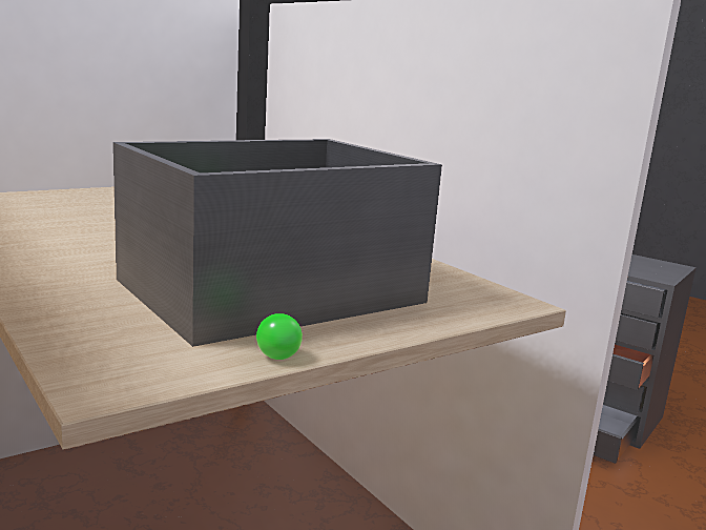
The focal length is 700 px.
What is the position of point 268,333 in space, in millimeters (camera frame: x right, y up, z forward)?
(-102, -83, 845)

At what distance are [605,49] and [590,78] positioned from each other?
50 mm

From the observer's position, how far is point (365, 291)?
103.8cm

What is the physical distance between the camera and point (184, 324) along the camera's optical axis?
90.3 cm

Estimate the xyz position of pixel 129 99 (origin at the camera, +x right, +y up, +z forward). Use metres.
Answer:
(-0.578, 0.429, 1.799)

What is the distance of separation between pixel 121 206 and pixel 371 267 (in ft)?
1.284

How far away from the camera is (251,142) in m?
1.181

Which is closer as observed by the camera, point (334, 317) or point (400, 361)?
point (400, 361)

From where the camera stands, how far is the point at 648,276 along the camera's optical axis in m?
2.122

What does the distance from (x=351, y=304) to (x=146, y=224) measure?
0.314m

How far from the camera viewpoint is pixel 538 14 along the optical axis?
126.3 cm

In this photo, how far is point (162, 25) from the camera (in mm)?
1798

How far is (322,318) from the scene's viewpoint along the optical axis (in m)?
1.003

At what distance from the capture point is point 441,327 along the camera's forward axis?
1023 mm

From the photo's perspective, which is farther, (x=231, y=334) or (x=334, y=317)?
(x=334, y=317)

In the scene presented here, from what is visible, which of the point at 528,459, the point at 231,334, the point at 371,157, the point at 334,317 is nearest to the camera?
the point at 231,334

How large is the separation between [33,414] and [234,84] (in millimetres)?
1061
